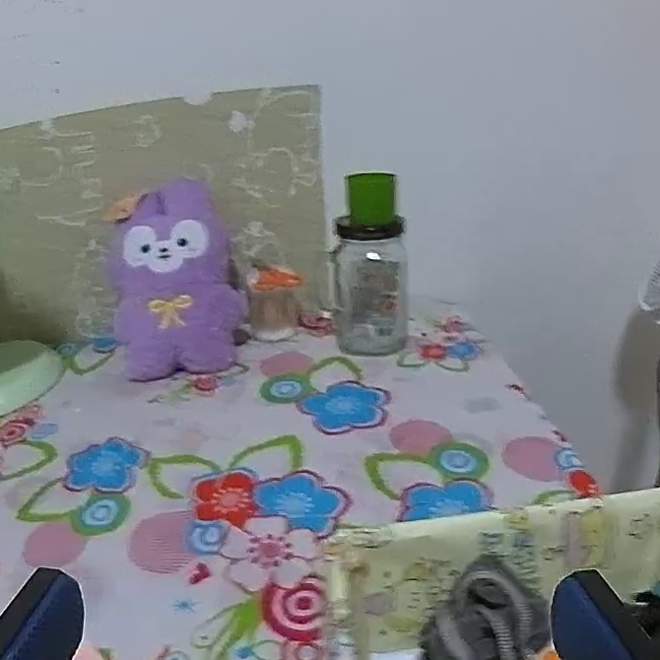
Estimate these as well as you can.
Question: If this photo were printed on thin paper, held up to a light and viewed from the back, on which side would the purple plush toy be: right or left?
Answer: right

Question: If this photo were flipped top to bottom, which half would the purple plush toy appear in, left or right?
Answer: left

